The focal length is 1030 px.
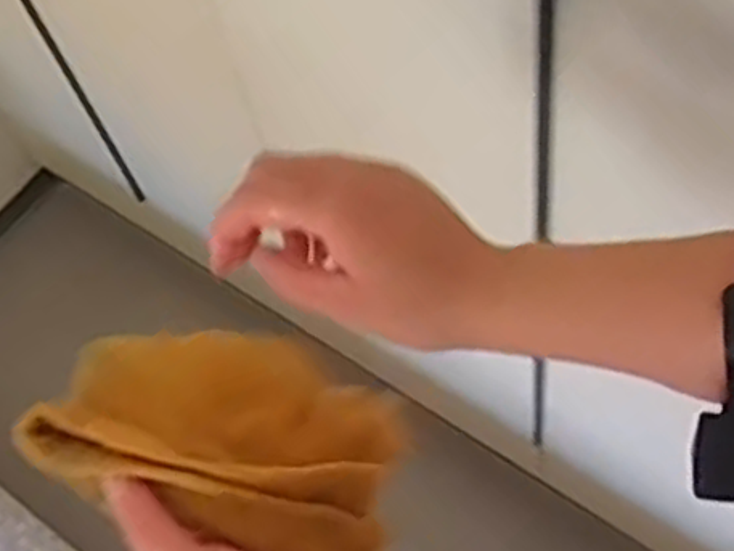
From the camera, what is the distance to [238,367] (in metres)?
0.515

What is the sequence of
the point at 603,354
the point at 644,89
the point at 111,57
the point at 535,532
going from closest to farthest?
1. the point at 603,354
2. the point at 644,89
3. the point at 111,57
4. the point at 535,532

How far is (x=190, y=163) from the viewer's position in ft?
4.318

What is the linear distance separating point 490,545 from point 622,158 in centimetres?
98.9

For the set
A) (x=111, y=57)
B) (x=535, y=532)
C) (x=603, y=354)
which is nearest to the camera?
(x=603, y=354)

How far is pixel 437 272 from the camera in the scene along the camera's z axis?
0.460 meters

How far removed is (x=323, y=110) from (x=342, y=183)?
0.529 meters

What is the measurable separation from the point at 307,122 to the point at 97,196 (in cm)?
87.8

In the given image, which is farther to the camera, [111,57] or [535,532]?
[535,532]

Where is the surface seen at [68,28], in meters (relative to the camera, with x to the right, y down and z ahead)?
(-0.366, -0.303, 1.245)

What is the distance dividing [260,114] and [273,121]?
17 millimetres

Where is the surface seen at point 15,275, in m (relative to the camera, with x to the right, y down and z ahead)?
(-0.565, 0.000, 1.640)

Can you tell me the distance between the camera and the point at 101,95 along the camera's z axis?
4.467 ft

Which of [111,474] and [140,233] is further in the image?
[140,233]

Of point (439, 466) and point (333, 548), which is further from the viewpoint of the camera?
point (439, 466)

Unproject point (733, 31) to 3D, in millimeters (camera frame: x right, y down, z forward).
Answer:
(207, -138, 583)

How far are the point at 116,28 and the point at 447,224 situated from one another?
775 millimetres

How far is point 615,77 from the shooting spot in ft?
2.209

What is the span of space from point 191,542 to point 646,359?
215 mm

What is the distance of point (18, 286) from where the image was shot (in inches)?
64.38

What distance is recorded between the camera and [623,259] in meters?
0.461

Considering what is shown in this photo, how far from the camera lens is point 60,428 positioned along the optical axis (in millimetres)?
462

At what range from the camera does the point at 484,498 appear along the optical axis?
5.174ft
